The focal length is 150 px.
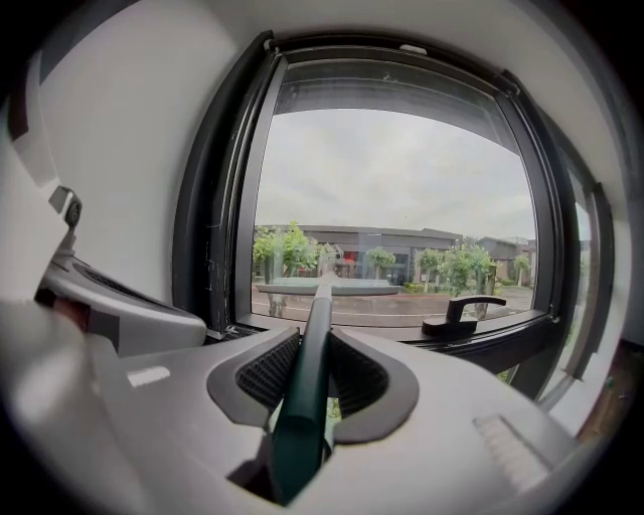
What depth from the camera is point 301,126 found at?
317mm

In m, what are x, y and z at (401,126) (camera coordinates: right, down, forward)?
(0.206, -0.315, 0.282)

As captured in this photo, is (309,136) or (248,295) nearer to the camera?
(248,295)

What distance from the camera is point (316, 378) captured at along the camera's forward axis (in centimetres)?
7.0

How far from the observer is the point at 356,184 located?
1.006 ft

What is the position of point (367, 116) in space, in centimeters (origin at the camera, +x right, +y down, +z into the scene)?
(12.3, -34.4, 29.4)

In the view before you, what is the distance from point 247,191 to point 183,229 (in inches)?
4.83

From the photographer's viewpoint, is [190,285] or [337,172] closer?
[190,285]

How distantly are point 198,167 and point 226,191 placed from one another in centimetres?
6.4

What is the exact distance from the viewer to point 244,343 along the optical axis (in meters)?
0.069

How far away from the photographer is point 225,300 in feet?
0.704

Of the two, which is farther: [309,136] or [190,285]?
[309,136]

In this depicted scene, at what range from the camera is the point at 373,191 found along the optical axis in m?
0.301

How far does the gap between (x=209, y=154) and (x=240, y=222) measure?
0.129 m

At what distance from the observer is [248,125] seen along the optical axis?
0.217 metres

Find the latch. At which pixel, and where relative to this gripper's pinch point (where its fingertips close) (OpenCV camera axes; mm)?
(454,314), offset (239, 51, 92)

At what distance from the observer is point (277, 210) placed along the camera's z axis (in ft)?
1.050

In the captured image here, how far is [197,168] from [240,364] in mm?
268

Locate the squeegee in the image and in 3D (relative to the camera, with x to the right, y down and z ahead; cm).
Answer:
(313, 333), at (-0.4, 5.9, 10.3)
